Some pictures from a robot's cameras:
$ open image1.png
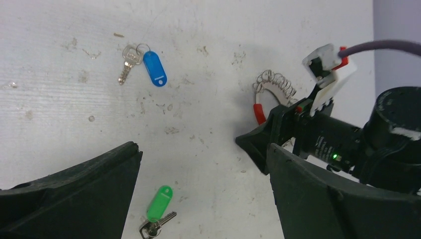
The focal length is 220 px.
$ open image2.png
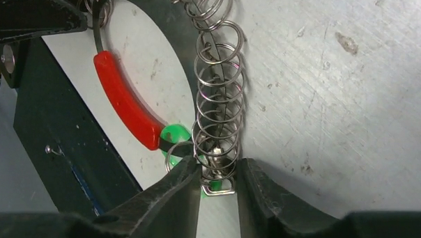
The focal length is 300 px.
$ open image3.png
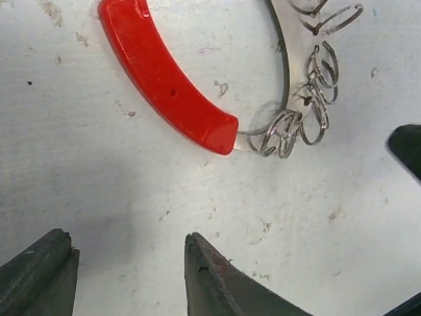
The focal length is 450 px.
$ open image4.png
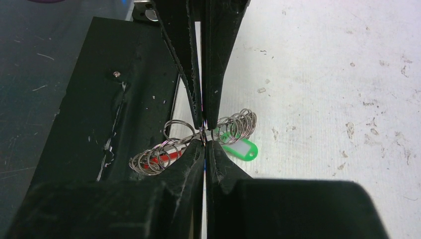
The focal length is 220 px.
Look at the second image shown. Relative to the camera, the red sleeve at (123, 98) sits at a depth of 20.0 cm.
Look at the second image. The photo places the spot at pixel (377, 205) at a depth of 11.2 cm.
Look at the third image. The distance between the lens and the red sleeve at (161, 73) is 16.8 cm.
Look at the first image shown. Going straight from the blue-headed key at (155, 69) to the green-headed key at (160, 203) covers 18.1 cm.
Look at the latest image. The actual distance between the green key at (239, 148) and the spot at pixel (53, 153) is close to 21.3 cm.
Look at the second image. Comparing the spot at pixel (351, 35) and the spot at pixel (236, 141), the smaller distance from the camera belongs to the spot at pixel (351, 35).
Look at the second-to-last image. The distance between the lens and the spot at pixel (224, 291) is 9.0 cm.
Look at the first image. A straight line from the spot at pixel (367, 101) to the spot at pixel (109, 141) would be 66.6 cm long.
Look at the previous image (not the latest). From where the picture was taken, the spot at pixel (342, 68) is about 24.4 cm away.
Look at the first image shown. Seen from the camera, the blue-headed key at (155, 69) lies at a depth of 29.0 cm.
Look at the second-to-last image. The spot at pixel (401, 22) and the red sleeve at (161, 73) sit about 16.4 cm from each other.
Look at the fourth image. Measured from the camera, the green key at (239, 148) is 25.4 cm away.
